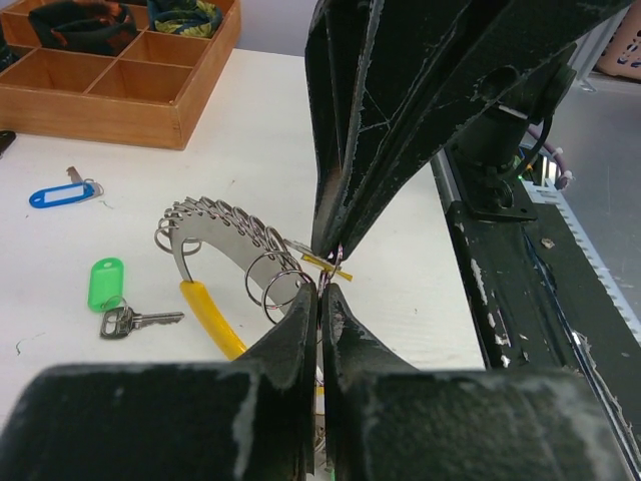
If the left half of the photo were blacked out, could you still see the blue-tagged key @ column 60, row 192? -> No.
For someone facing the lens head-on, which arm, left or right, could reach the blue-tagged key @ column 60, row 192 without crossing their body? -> Right.
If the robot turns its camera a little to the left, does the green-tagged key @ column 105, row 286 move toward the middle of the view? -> Yes.
